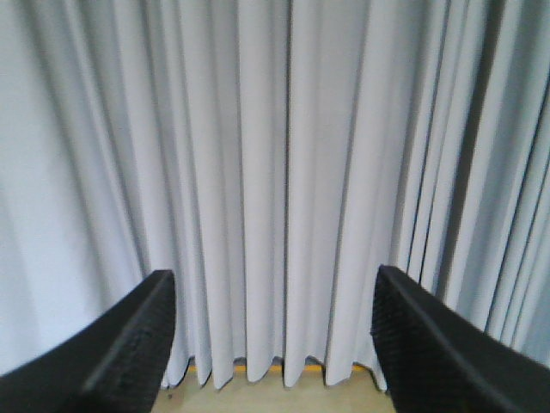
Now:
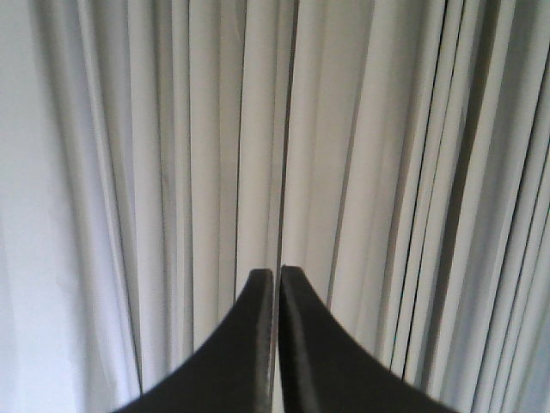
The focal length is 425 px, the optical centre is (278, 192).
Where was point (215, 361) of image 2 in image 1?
on the gripper
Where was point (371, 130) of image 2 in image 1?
[380, 73]
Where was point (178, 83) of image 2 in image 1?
[170, 32]
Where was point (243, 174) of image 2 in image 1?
[246, 127]
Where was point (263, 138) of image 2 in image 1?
[264, 88]
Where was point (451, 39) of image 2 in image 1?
out of view
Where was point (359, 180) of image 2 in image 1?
[367, 128]
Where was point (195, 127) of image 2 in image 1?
[192, 80]
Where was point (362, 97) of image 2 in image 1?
[369, 37]
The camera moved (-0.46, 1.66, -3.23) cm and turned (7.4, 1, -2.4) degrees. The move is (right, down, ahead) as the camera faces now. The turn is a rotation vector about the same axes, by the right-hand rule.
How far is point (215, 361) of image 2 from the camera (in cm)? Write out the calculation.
In image 1: it moves with the camera, so can't triangulate
Estimated depth ≈ 7.2 cm
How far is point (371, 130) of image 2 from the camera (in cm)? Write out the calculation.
In image 1: (380, 73)
Lens distortion: small
With the camera's turn undone = (380, 73) rotated by (-7.4, -1, 2.4) degrees = (373, 135)
Shift in y = 135 − 130 = 5 px, too small to triangulate
Estimated depth ≈ 95.5 cm
